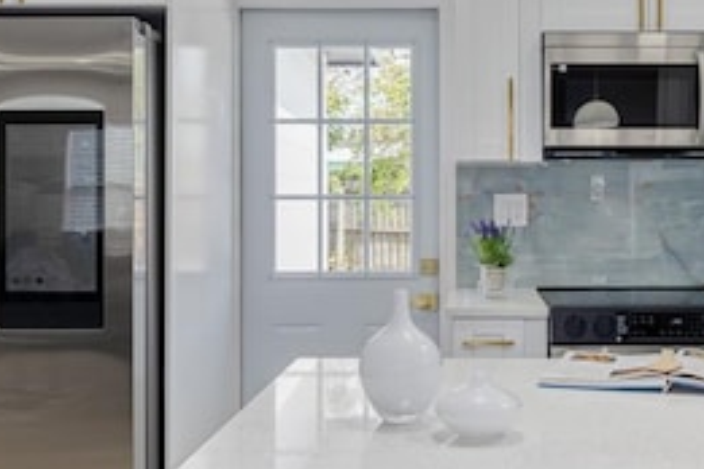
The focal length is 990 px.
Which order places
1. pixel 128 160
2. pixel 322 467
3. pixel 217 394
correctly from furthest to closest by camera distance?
1. pixel 217 394
2. pixel 128 160
3. pixel 322 467

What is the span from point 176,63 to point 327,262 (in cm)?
111

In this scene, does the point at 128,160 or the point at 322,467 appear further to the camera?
the point at 128,160

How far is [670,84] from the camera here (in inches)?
133

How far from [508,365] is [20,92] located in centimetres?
171

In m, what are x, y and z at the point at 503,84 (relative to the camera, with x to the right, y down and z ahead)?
(0.55, -0.55, 3.54)

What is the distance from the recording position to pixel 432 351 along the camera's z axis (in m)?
1.52

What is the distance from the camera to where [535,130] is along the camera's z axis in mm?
3535

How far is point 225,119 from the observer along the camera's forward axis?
12.4ft

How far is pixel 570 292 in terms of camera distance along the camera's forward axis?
3.69 metres

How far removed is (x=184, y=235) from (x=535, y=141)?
1272mm

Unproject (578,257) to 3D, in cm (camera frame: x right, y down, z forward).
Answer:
(90, 9, 384)

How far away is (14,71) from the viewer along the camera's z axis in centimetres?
299

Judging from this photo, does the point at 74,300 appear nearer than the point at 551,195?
Yes

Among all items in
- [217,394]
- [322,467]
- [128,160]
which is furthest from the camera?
[217,394]

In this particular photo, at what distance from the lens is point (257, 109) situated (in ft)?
13.0

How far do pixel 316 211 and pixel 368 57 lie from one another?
640 millimetres

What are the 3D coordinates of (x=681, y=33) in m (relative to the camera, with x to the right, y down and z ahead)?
(1.17, -0.72, 3.39)

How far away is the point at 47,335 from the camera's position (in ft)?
9.87

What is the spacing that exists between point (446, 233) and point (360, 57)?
788mm

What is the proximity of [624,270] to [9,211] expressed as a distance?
7.27 ft

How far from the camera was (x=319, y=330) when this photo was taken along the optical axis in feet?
13.0

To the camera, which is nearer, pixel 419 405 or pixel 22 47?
pixel 419 405
